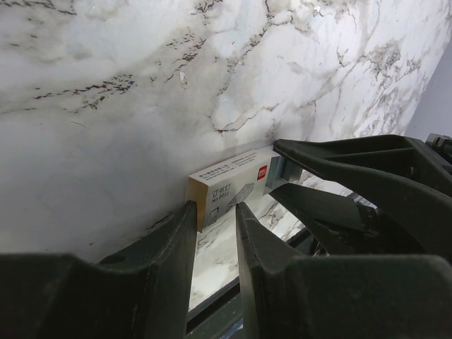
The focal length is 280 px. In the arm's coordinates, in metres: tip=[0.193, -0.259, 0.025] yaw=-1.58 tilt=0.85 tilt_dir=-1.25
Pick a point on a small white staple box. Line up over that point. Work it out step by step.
Small white staple box: pixel (229, 182)
Where the gripper would land: (216, 207)
Gap right in the picture ≈ 0.010 m
Gap up in the picture ≈ 0.012 m
Picture right, in the arm's axes = (cos(yaw), sin(yaw)) = (cos(-1.58), sin(-1.58)) = (-0.009, -1.000)
Picture up, in the arm's axes = (-sin(yaw), cos(yaw)) = (1.000, -0.009)
Move = gap right · picture right + gap up · picture up = 0.010 · (-0.009, -1.000) + 0.012 · (1.000, -0.009) = (0.012, -0.010) m
Target = tip + move = (0.193, -0.259) + (0.012, -0.010) = (0.205, -0.269) m
Length of the move = √(0.012² + (-0.010)²) = 0.016 m
Already lined up (within 0.02 m)? 0.016 < 0.02, so yes
